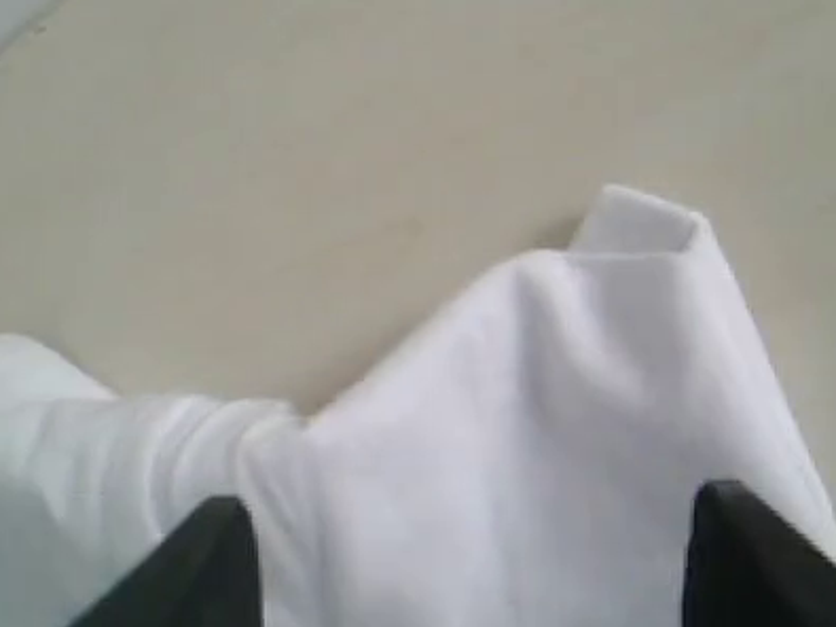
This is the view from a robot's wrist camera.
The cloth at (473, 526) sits 7 in from the camera.
